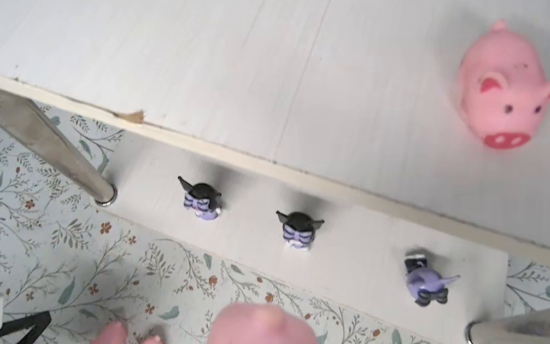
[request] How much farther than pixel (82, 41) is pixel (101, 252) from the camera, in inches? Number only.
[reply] 12.0
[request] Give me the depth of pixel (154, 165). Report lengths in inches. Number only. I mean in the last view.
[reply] 19.0
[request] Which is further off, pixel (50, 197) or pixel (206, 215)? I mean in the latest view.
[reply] pixel (50, 197)
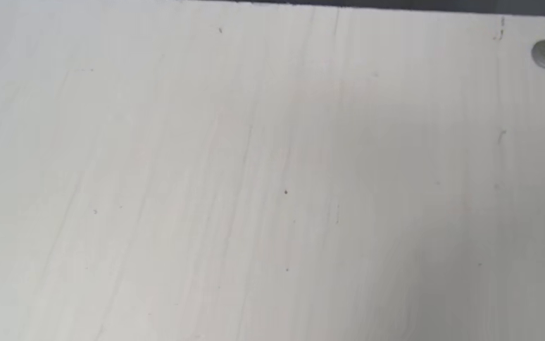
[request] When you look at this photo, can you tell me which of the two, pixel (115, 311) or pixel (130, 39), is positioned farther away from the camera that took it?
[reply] pixel (130, 39)
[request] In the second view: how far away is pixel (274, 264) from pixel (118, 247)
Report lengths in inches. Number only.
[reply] 2.0
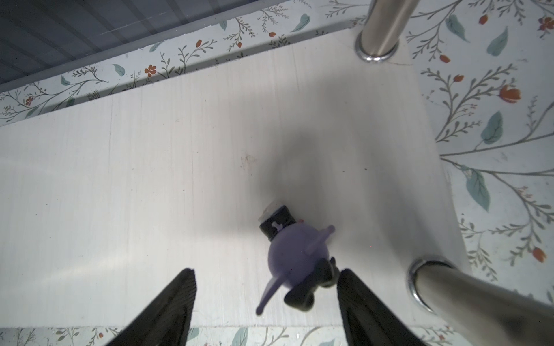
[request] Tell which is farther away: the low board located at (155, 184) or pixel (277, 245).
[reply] low board located at (155, 184)
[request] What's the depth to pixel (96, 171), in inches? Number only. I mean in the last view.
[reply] 7.3
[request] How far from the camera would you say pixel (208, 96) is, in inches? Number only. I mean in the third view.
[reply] 6.8
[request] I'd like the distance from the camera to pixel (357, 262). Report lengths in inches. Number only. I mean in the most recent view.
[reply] 5.0
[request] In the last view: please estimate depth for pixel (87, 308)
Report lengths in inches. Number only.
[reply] 6.4
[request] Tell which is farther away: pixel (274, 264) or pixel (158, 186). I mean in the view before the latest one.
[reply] pixel (158, 186)
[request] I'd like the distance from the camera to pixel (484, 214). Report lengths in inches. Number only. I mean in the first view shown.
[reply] 6.1
